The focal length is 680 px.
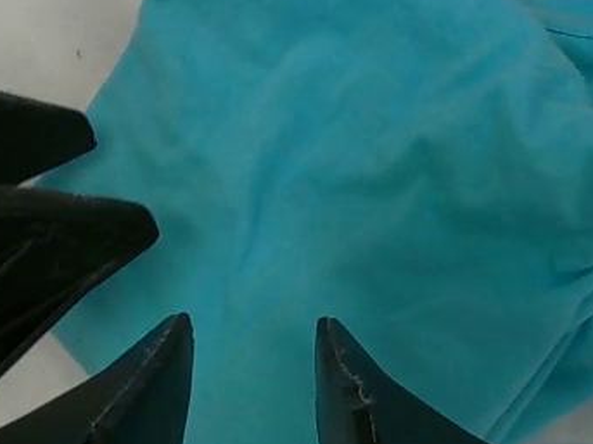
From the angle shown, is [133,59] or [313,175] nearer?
[313,175]

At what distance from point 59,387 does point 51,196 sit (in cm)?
14.1

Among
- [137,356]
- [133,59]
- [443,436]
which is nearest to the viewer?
[443,436]

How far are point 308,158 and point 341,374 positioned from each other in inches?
4.76

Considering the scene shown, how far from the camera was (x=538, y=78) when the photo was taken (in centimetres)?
18.7

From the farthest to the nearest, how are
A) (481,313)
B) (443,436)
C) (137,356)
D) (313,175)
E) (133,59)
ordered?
(133,59) > (313,175) > (481,313) > (137,356) > (443,436)

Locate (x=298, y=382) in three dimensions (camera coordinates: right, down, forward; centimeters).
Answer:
(0.1, 5.3, 22.2)

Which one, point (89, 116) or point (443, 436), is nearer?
point (443, 436)

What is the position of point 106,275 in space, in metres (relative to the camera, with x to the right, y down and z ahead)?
(-0.056, 0.016, 0.198)

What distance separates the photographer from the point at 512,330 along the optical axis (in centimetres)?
19.1

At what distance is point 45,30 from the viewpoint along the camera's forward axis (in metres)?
0.325

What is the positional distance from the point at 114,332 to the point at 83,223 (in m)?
0.081

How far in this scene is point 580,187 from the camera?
0.175m

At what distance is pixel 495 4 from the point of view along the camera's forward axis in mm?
196

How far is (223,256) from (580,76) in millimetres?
125

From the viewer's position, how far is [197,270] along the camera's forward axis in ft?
0.793

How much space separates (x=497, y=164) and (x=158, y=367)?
0.382 ft

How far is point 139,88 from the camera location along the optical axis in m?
0.253

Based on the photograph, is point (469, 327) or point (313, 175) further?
point (313, 175)

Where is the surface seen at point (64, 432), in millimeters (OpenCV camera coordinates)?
(-29, 26, 81)

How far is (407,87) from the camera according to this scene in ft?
0.677

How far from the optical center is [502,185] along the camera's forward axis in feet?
0.613
